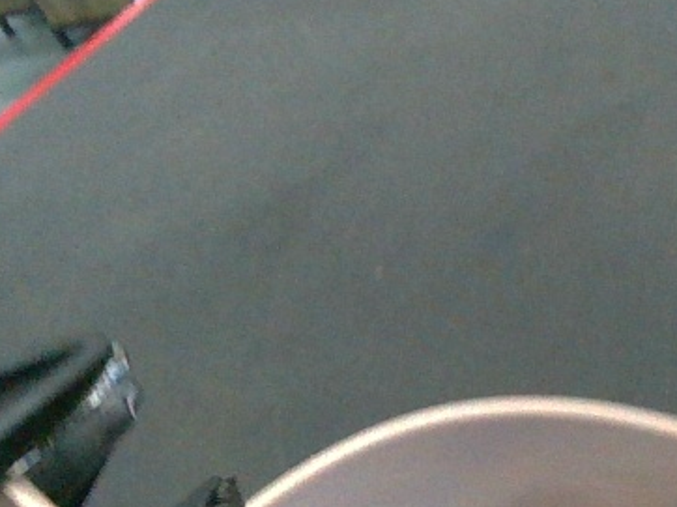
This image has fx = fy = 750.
[INFO] point (300,380) compared to point (275,70), nearer: Point (300,380)
[INFO] farther of point (58,210) and point (251,246): Point (58,210)
[INFO] point (565,85) camera range: 0.577m
